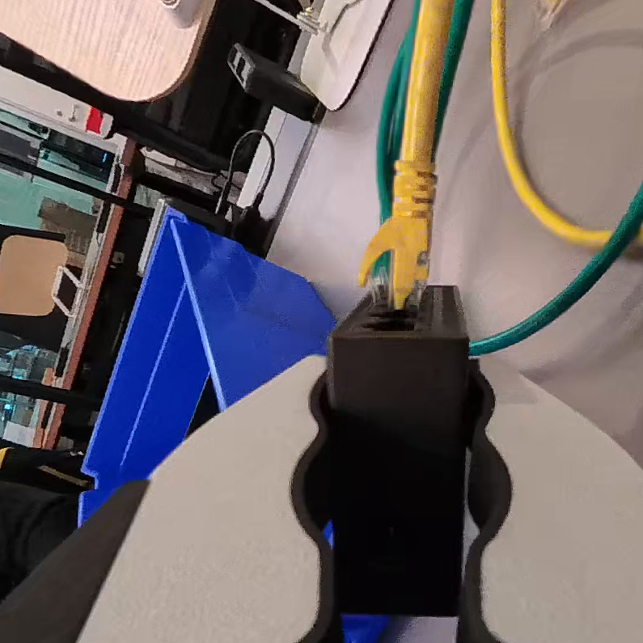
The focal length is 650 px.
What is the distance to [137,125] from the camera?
1.876 m

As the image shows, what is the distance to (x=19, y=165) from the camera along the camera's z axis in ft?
6.610

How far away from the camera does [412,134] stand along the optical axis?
0.433ft

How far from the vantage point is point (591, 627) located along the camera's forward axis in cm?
6.4

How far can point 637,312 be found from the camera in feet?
0.654

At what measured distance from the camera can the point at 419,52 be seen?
5.09 inches

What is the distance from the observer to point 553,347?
230 mm
